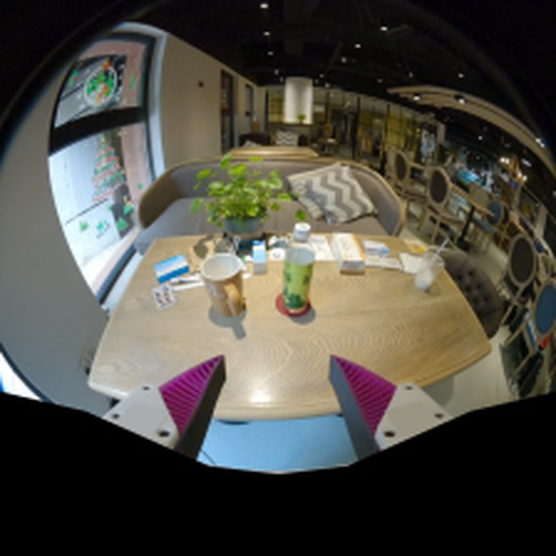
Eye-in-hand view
What depth does the camera see the cushioned bench @ 388,209 at in cm? Return JSON.
Answer: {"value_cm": 130}
If you stretched a string from the green leafy plant @ 242,192 straight to the wooden table @ 274,361, how long would it be in cm? Return JSON.
Answer: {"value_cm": 46}
From the camera's viewpoint, is the green leafy plant @ 242,192 closer in than the wooden table @ 274,361? Return JSON.
Answer: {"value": false}
The spot at pixel 276,125 or the spot at pixel 368,400, farther from camera? Return JSON.
Answer: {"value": "spot at pixel 276,125"}
What depth does the camera see the spot at pixel 343,179 at in cm? Return JSON.
Answer: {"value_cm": 138}
